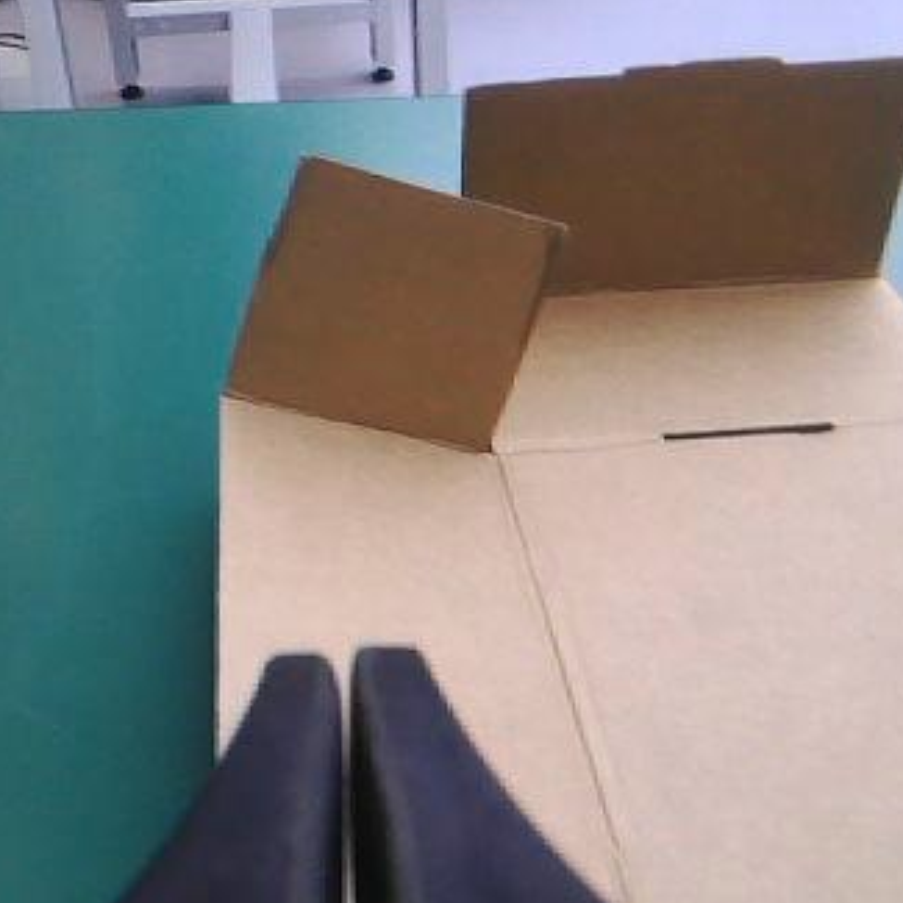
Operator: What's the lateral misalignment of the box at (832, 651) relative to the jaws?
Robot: right 13.1 cm
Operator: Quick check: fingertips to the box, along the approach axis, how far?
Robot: 20.9 cm
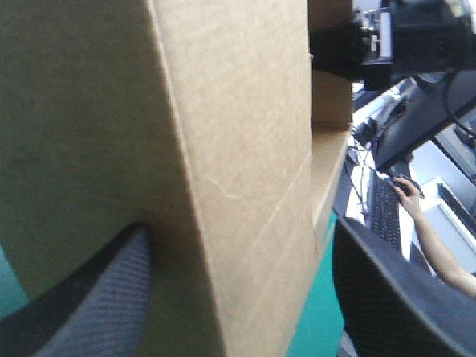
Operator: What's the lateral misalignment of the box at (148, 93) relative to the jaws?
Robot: left 2.3 cm
